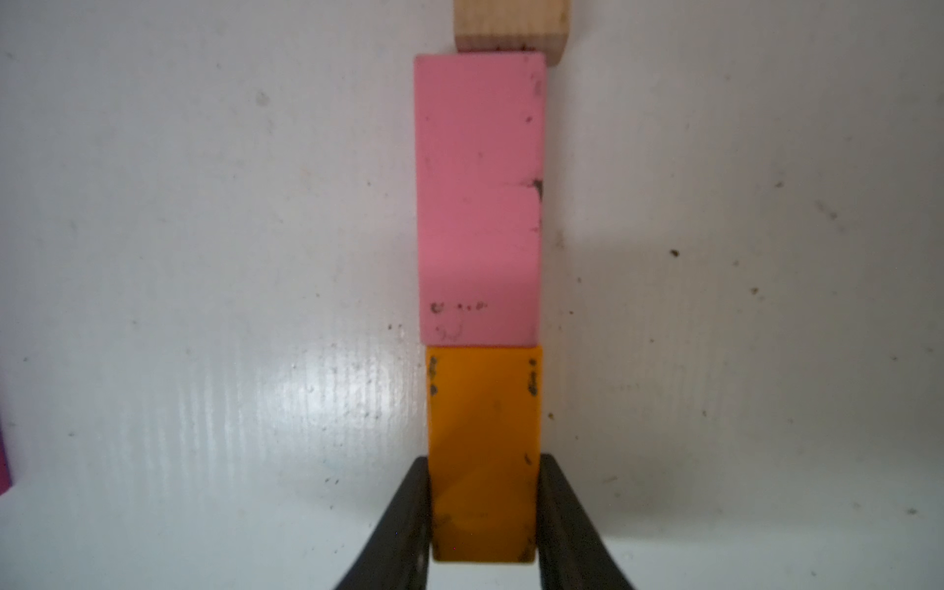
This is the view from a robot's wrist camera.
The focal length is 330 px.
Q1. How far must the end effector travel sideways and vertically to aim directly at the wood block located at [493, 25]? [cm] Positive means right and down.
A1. [+0.3, -10.4]

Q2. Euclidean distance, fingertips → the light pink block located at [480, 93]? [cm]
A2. 9.4

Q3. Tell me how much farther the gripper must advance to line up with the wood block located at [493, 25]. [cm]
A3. 2.7

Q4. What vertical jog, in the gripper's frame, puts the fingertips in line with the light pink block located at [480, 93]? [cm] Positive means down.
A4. -9.2

